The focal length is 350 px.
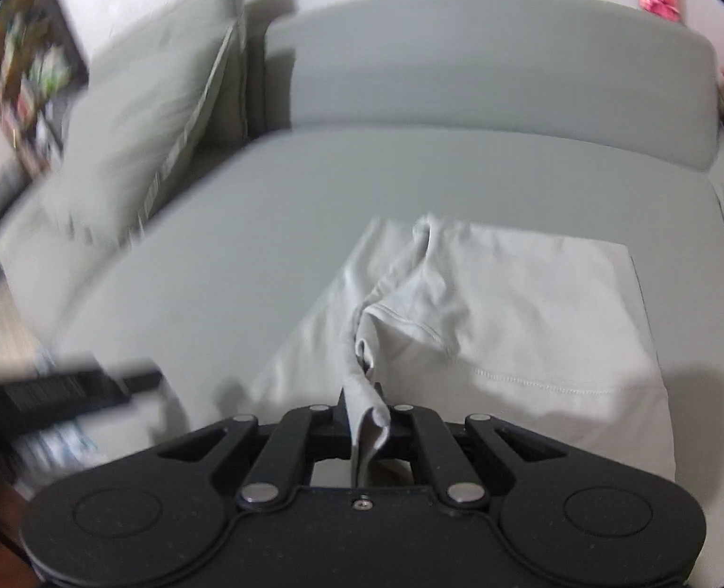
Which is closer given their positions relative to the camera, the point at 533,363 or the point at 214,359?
the point at 533,363

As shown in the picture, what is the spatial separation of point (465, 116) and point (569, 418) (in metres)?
0.491

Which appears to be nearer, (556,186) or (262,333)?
(262,333)

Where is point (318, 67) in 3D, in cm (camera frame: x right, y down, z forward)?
(-8.5, -44.1, 57.5)

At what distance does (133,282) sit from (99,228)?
0.243 meters

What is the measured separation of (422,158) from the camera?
0.434 metres

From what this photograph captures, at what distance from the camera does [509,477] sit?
2.39 inches

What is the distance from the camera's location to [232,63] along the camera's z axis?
1.937ft

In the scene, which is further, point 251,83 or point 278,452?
point 251,83

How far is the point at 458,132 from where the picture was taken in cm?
47.9

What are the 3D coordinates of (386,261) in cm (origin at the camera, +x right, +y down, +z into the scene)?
(2.0, -2.7, 29.0)

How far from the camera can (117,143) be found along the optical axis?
506 mm

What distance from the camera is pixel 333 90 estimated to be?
22.88 inches

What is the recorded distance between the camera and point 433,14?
437 mm

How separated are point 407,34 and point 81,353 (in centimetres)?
66.7

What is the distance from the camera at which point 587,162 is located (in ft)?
1.218

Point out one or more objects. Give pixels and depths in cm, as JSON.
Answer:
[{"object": "pillow", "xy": [135, 133], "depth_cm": 50.5}, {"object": "shirt", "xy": [522, 313], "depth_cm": 21.1}, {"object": "seat", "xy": [215, 265], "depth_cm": 35.5}, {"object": "backrest", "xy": [498, 67], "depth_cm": 43.2}]

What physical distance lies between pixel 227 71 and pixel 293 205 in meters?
0.466
